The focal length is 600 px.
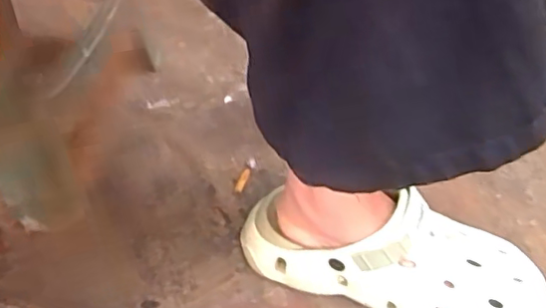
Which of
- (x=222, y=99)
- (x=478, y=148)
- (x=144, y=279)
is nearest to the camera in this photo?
(x=478, y=148)

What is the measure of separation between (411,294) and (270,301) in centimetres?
12.8

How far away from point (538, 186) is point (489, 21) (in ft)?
1.258

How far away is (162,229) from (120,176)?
0.091m

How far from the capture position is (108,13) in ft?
2.142

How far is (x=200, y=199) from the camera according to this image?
611 mm

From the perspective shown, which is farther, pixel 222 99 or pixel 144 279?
pixel 222 99

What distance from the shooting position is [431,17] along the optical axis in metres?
0.287

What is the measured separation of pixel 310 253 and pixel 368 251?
6.4 centimetres

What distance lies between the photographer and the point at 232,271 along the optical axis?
0.539 meters

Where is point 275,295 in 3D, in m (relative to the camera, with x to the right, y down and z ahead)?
(0.003, 0.125, 0.524)

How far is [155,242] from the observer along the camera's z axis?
0.564 m

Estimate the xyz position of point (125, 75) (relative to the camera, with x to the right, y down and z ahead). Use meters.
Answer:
(-0.171, -0.091, 0.743)

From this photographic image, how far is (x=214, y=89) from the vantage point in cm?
75.1

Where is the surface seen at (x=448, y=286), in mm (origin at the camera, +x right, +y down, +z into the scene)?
(138, 104, 448)

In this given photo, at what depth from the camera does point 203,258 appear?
55.3 centimetres

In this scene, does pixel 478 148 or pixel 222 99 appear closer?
pixel 478 148

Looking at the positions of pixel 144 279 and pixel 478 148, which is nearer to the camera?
pixel 478 148

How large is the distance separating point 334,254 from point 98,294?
8.31 inches

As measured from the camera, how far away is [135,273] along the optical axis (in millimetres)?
545

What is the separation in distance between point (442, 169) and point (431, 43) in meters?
0.092

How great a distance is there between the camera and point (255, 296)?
0.524 metres

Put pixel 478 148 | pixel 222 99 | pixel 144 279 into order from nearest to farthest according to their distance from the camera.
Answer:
1. pixel 478 148
2. pixel 144 279
3. pixel 222 99
